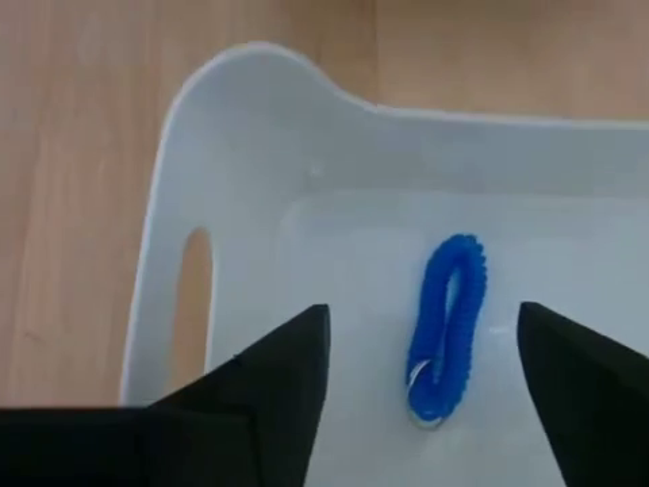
true length of the blue spring keychain at column 444, row 325	0.072 m
the blue spring keychain at column 444, row 325 depth from viewpoint	0.165 m
the blue spring keychain at column 444, row 325 measured width	0.022 m
